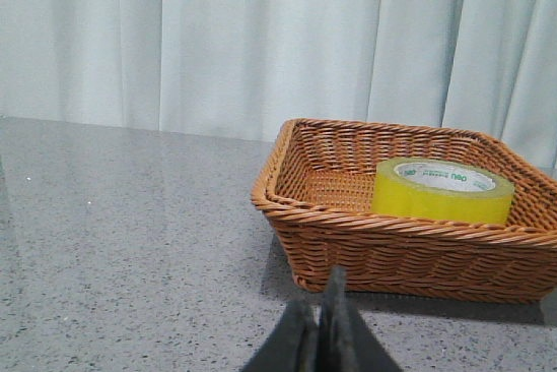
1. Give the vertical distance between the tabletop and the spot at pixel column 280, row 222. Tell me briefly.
It's 5.7 centimetres up.
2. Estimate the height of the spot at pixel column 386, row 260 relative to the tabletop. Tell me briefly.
It's 3.7 centimetres up.
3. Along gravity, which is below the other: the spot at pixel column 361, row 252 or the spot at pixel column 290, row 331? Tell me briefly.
It's the spot at pixel column 361, row 252.
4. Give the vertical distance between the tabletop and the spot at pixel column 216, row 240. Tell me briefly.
Its height is 0.0 centimetres.
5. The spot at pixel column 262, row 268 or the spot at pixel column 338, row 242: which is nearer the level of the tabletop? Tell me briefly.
The spot at pixel column 262, row 268 is lower.
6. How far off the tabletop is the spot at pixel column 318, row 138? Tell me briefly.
Its height is 4.7 centimetres.
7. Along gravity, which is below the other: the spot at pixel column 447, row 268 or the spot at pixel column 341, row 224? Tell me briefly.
The spot at pixel column 447, row 268 is lower.
